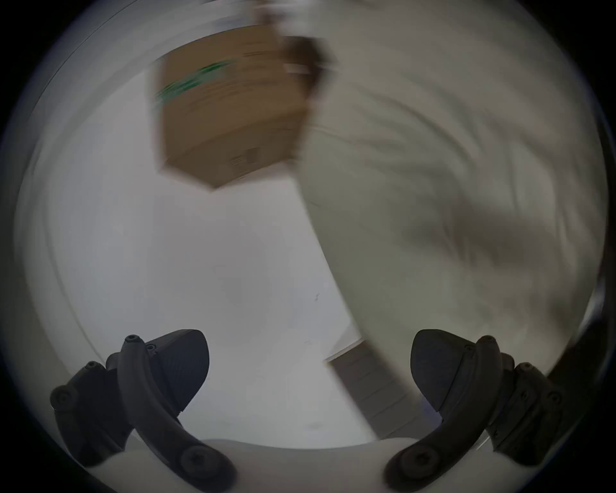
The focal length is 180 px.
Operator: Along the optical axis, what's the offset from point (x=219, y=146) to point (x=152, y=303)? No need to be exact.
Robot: 445 mm
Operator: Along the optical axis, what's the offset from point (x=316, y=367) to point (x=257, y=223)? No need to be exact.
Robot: -259 mm
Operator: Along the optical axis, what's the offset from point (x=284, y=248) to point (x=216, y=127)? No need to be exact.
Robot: -719 mm
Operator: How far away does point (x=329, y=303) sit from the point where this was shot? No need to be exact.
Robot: 1243 mm
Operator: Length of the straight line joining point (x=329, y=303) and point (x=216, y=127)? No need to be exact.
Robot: 1195 mm
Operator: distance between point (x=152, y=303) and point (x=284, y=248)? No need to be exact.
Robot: 1037 mm
